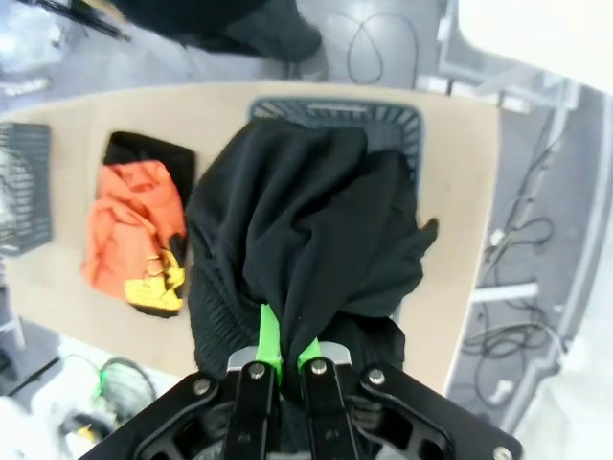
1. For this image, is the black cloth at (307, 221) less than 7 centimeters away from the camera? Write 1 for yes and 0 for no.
0
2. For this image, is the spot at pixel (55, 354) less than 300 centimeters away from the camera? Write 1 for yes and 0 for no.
1
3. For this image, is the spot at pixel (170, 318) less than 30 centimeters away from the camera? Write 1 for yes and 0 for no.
0
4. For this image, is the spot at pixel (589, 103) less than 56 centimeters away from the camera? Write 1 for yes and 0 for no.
0
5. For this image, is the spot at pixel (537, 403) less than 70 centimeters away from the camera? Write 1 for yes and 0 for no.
0
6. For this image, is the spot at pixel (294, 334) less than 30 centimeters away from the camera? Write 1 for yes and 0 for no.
1
